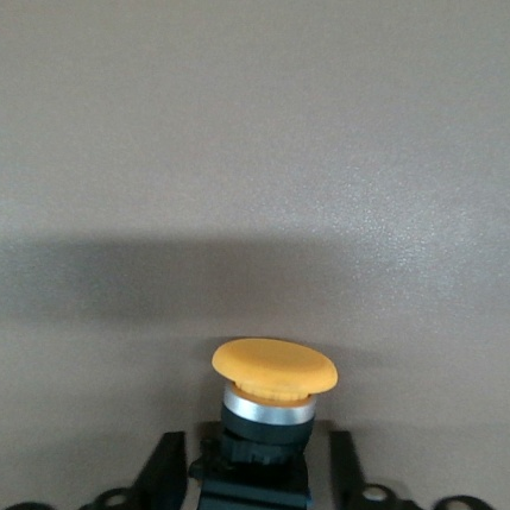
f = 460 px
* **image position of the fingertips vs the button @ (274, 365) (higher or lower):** lower
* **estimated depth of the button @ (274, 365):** 142 mm
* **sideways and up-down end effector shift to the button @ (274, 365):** right by 7 mm; up by 38 mm
